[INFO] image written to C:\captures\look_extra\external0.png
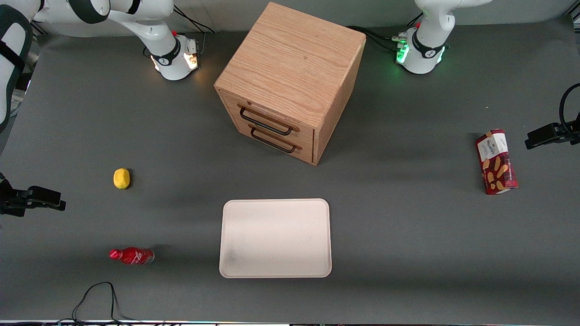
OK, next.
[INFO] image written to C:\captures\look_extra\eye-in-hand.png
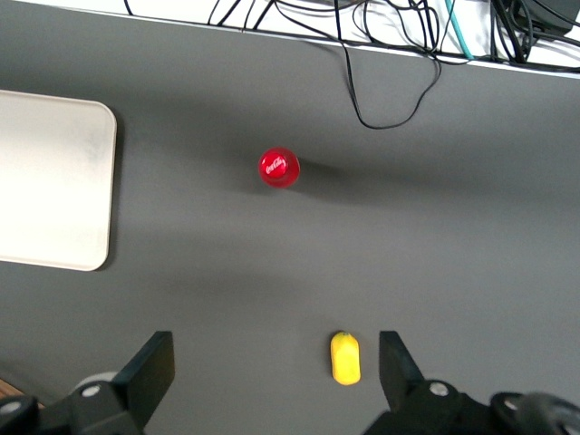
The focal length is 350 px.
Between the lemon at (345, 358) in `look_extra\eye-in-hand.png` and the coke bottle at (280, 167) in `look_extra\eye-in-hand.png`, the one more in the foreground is the coke bottle.
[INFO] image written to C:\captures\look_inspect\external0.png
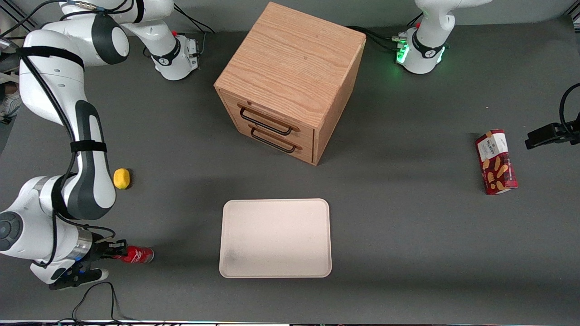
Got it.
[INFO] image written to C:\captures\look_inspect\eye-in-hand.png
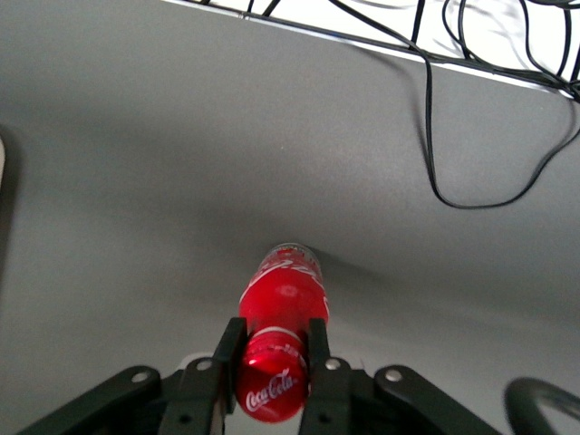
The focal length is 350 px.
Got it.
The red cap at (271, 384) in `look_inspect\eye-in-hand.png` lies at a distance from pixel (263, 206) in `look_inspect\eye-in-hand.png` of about 20.2 centimeters.
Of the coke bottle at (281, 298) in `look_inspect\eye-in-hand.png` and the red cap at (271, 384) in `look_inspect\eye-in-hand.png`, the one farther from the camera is the coke bottle.
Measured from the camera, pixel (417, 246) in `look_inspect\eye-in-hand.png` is 31.0 centimeters away.
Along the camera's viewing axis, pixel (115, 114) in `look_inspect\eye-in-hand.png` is 30.3 centimeters out.
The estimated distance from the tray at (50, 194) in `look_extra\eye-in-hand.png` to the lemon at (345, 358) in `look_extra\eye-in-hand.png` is 53.0 centimeters.
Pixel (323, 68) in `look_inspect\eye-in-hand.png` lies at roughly 30.1 centimeters from the camera.
